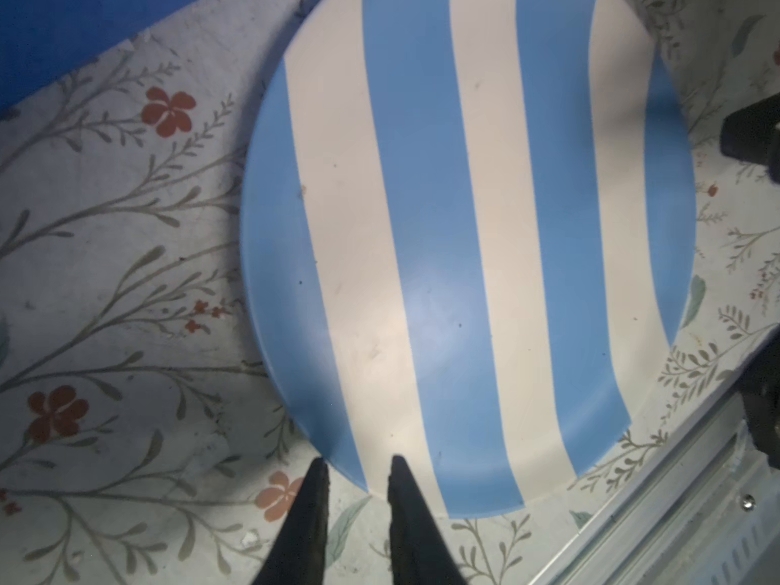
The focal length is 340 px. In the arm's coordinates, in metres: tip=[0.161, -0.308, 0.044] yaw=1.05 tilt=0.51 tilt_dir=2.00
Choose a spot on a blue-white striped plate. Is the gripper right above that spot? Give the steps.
Blue-white striped plate: pixel (468, 207)
Spot straight below the gripper: (333, 441)
Error right in the image ≈ 0.052 m
Error up in the image ≈ 0.075 m
Image right, in the arm's axes = (cos(yaw), sin(yaw)) = (cos(1.05), sin(1.05)) = (0.498, 0.867)
Image up, in the arm's axes = (-sin(yaw), cos(yaw)) = (-0.867, 0.498)
Move = error right · image right + error up · image up = 0.052 · (0.498, 0.867) + 0.075 · (-0.867, 0.498) = (-0.039, 0.082) m
Goal = tip + move = (0.161, -0.308) + (-0.039, 0.082) = (0.122, -0.226) m
Distance to move = √((-0.039)² + 0.082²) = 0.091 m
Lined up (within 0.02 m)? 0.091 ≥ 0.02, so no
